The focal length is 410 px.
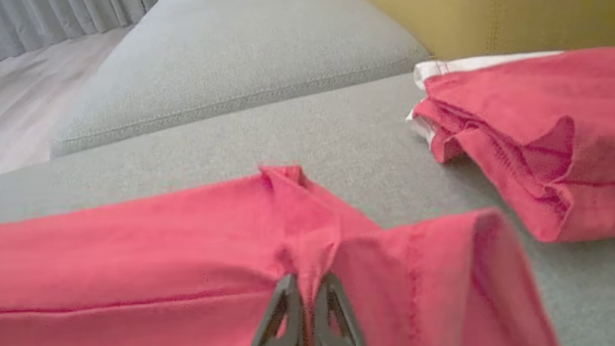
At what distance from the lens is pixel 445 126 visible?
23.0 cm

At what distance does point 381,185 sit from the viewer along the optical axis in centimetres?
22.6

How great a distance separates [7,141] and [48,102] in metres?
0.413

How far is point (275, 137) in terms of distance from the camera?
30.4cm

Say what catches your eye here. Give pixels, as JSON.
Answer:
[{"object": "rolled red sleeve", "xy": [484, 320]}]

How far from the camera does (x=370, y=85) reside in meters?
0.385

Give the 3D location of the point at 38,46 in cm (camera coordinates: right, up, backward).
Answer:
(-214.5, 99.9, -340.1)

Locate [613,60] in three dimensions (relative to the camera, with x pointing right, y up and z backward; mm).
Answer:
(171, 62, -238)

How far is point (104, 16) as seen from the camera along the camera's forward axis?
3.362 metres

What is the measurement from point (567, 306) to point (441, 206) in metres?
0.074

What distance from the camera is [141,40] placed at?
0.785m

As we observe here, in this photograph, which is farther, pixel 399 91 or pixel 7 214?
pixel 399 91

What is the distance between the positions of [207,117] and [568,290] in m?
0.463

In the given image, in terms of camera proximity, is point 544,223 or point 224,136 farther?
point 224,136

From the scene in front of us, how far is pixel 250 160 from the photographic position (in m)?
0.275

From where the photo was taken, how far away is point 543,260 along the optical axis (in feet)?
0.544

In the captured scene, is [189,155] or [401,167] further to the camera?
[189,155]

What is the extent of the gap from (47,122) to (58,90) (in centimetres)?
48.1
